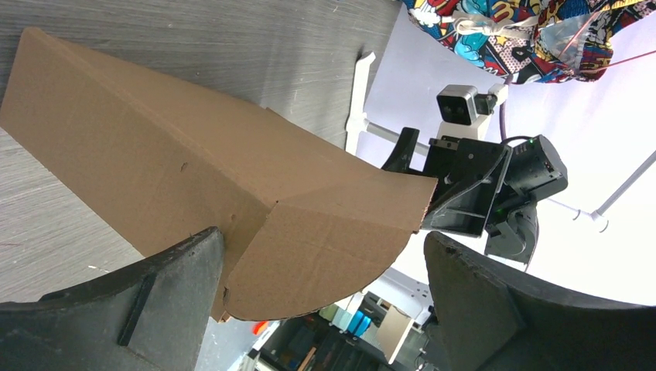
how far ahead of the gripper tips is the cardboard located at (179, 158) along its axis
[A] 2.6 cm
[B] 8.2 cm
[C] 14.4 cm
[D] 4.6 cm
[A] 2.6 cm
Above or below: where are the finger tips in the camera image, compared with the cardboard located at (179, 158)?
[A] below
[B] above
[A] below
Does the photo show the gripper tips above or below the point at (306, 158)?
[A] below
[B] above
[A] below
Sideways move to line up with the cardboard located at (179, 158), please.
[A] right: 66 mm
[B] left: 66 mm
[B] left: 66 mm
